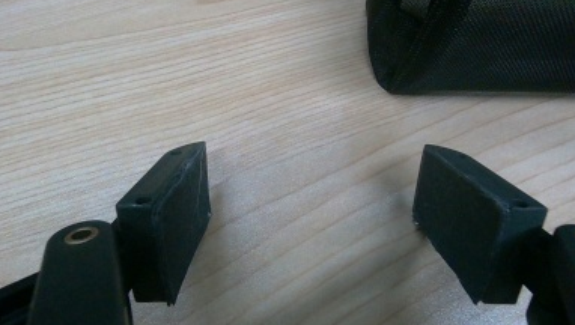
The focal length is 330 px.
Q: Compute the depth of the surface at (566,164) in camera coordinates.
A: Roughly 11.6 cm from the viewpoint.
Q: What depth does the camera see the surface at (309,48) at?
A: Roughly 13.9 cm from the viewpoint.
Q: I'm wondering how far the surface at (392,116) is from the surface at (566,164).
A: They're about 6.2 cm apart.
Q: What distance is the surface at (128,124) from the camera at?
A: Depth: 12.2 cm.
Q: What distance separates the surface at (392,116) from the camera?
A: Close to 12.4 cm.
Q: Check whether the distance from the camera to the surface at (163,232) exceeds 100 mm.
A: Nope.
